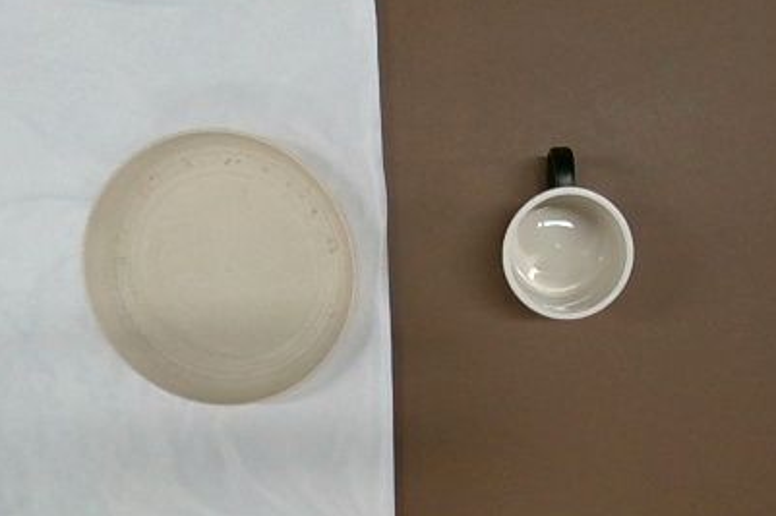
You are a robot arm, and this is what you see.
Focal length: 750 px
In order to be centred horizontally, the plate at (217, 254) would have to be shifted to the right.
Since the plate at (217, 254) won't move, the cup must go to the left in the image to meet it.
